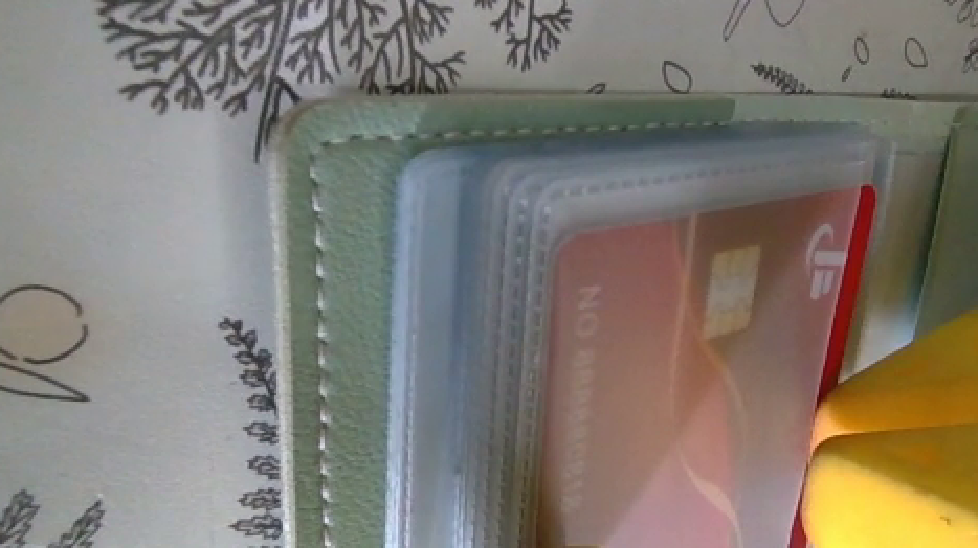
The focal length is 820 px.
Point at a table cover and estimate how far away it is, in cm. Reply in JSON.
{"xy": [82, 314], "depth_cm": 7.1}
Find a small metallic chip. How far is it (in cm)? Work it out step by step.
Position in the image: (725, 293)
Edge pixels: (725, 336), (737, 246)
Size in pixels = √((737 − 725)² + (336 − 246)²) = 91 px
True size ≈ 1.1 cm
Distance from the camera = focal length × true size / size in pixels = 820 × 1.1 / 91 = 9.9 cm
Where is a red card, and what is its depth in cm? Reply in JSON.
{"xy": [677, 398], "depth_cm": 9.7}
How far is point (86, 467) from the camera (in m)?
0.075
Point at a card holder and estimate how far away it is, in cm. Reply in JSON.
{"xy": [344, 421], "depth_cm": 8.7}
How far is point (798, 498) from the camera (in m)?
0.124
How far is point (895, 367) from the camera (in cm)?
11.8
